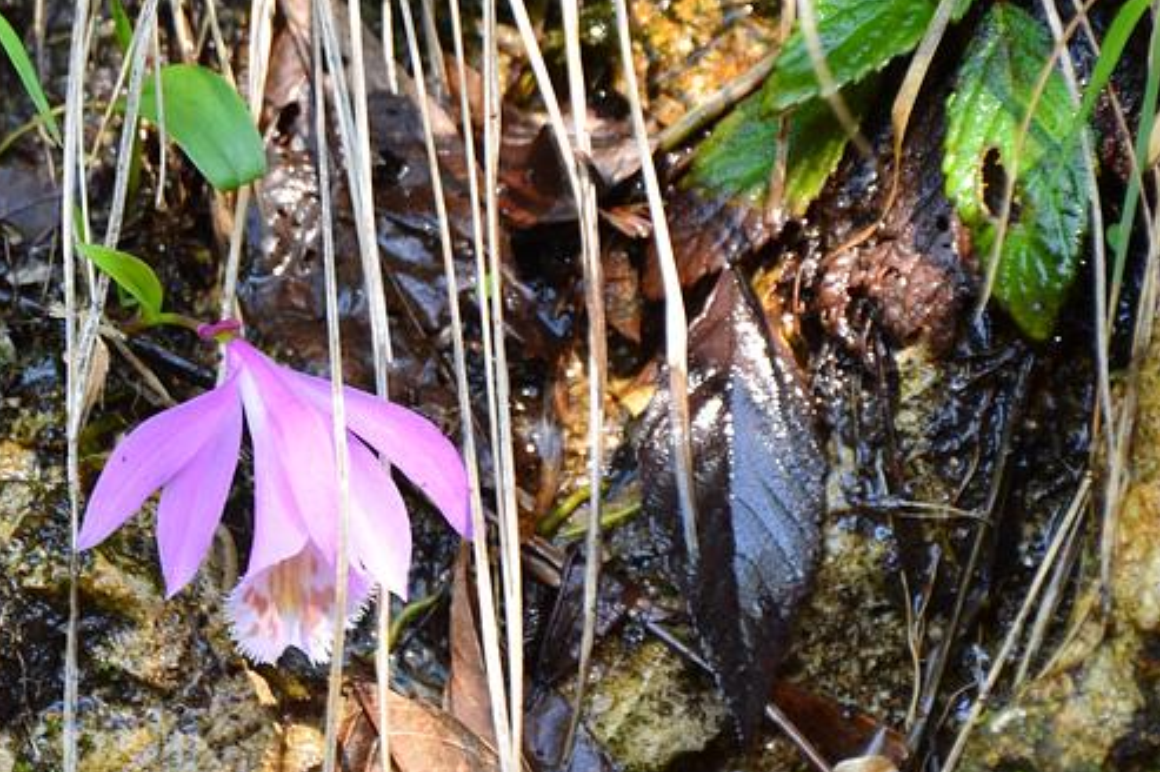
The range from the camera to the point at (x=208, y=15) is sixteen inches.
The green serrated leaf at (x=1017, y=165) and the orchid petal at (x=403, y=446) sit about four inches from each other.
From the lens, the green serrated leaf at (x=1017, y=165) is about fourteen inches away.
The estimated depth of the point at (x=292, y=530) from the camera is fourteen inches.
The orchid petal at (x=403, y=446) has a depth from the camera of fourteen inches.
The point at (x=250, y=34) sits sixteen inches from the camera.
